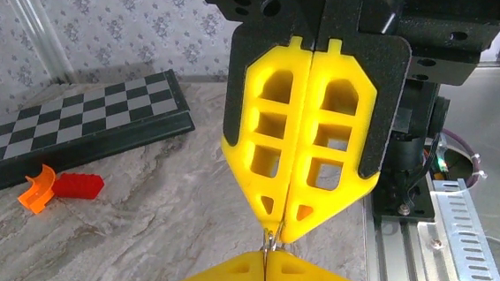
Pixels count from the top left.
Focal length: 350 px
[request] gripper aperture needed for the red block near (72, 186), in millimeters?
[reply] 35 millimetres
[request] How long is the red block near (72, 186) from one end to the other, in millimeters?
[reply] 73 millimetres
